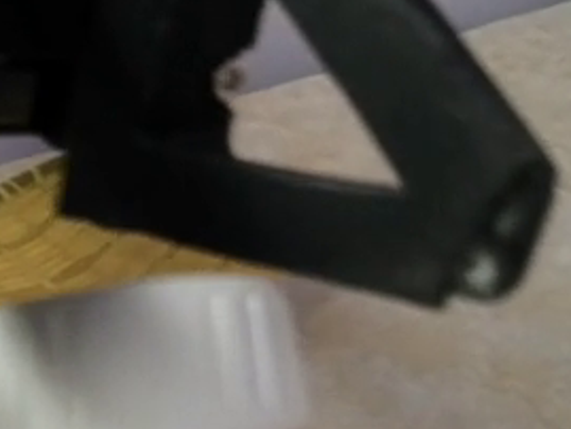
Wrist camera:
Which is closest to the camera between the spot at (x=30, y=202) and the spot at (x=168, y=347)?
the spot at (x=168, y=347)
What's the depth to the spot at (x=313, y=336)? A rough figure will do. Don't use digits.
fifty-eight centimetres
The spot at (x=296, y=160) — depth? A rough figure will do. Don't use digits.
seventy-four centimetres
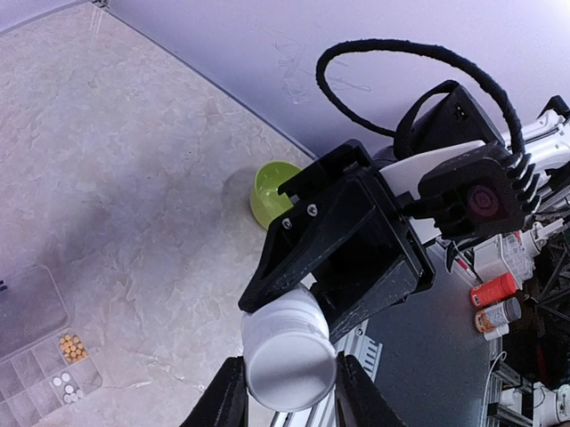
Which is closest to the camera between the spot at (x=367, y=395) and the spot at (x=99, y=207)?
the spot at (x=367, y=395)
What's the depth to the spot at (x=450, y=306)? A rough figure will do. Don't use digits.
fifty-nine centimetres
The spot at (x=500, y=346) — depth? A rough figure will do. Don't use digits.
sixty-three centimetres
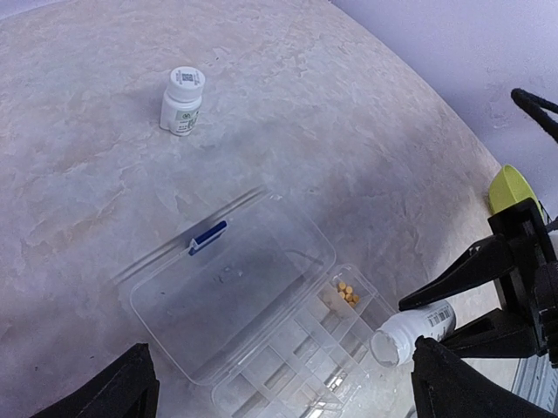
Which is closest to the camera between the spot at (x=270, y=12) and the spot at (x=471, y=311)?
the spot at (x=471, y=311)
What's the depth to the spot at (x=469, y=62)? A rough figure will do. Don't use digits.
fifty-one centimetres
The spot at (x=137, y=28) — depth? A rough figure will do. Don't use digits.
twenty-eight centimetres
